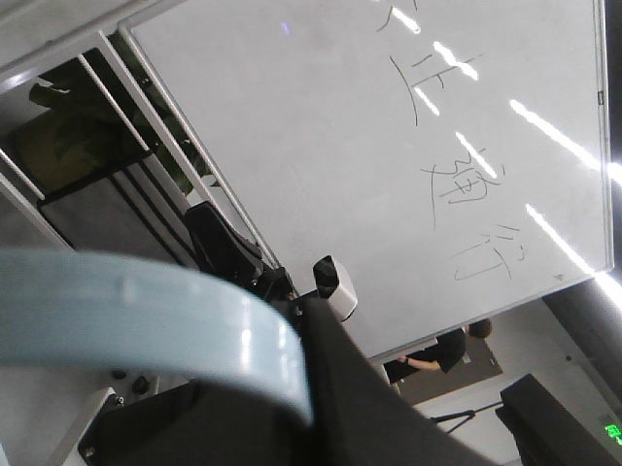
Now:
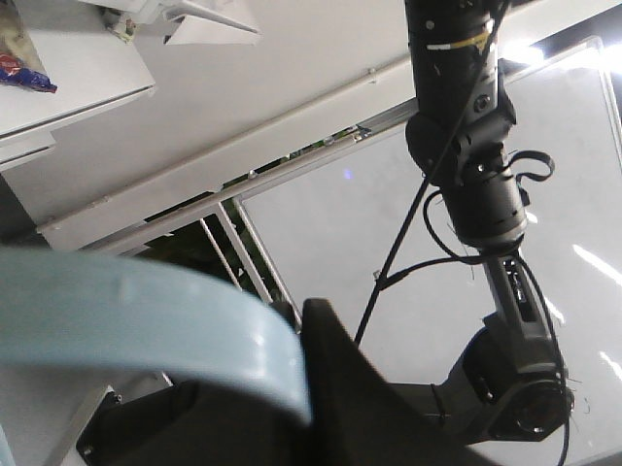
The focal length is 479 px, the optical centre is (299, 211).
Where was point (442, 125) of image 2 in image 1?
moved
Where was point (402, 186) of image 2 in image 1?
[335, 9]
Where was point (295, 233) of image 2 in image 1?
[205, 73]
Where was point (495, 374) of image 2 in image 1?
moved
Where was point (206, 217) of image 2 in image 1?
[86, 54]
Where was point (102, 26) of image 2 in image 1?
out of view
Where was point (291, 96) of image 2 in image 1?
out of view
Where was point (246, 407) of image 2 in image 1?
on the gripper
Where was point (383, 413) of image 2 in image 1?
on the gripper
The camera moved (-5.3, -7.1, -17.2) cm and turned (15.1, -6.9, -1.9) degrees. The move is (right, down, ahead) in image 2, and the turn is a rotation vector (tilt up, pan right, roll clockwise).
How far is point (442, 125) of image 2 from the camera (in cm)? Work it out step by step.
In image 1: it moved, so can't triangulate
Depth ≈ 37.2 cm
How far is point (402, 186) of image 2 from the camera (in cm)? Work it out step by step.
In image 1: (335, 9)
Lens distortion: small
Corrected for the turn = (335, 9) rotated by (-15.1, 6.9, 1.9) degrees = (394, 146)
Shift in y = 146 − 186 = -40 px
Pixels from centre = 146 − 211 = -65 px
Depth = (focal length × move down − pixels from centre × move ahead) / shift = (479 × (-7.1) − (-65) × (-17.2)) / (-40) = (-3400.9 − 1118) / (-40) = -4518.9 / (-40) = 113.0 cm
